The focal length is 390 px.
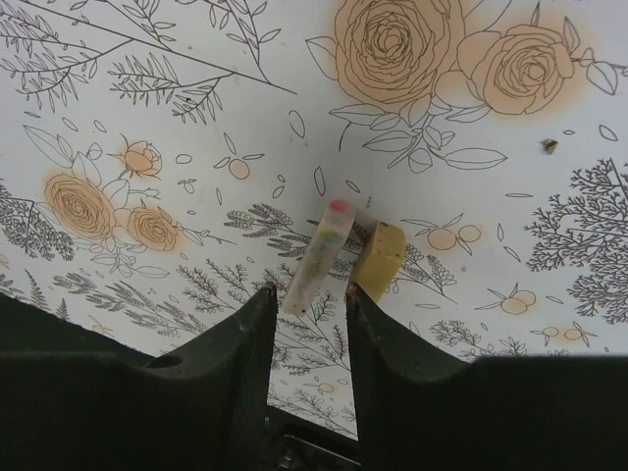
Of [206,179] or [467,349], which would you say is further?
[467,349]

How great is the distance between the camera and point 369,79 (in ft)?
0.427

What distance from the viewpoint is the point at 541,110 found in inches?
4.84

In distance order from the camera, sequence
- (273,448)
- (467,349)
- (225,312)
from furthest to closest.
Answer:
(273,448), (225,312), (467,349)

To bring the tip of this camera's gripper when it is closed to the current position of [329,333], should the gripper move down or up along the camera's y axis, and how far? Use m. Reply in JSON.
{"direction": "down", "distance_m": 0.031}

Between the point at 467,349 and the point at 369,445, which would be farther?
the point at 467,349

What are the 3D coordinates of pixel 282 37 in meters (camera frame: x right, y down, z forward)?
(-0.011, -0.068, 0.129)

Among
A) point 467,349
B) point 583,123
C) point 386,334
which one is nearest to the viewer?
point 386,334

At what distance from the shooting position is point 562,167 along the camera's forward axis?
0.431 feet

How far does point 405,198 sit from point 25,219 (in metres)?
0.208

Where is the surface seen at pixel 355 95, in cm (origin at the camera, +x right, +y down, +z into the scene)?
(1.4, -5.0, 13.4)

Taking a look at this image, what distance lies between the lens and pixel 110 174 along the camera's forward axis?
181 mm

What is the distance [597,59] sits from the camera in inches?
4.41

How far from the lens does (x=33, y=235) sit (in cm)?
22.0

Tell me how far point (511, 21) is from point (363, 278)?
9.7 centimetres

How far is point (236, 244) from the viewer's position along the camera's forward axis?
188mm

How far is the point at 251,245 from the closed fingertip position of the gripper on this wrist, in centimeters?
4.9

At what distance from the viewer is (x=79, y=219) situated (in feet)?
0.668

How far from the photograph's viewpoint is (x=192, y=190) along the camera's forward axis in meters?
0.175

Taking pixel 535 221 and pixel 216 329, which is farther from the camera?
pixel 535 221

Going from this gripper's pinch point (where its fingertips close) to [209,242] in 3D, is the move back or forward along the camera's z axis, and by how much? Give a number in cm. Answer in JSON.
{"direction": "forward", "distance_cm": 4.2}

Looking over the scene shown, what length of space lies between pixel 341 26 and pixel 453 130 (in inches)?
2.02

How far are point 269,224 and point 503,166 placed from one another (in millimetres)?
98

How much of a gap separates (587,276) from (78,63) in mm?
220

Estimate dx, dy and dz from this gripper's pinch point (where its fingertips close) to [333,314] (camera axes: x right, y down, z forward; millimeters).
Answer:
(11, 20, 50)

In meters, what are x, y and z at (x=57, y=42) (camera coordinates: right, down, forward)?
(-0.101, -0.077, 0.149)

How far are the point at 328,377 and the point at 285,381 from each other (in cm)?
3.1
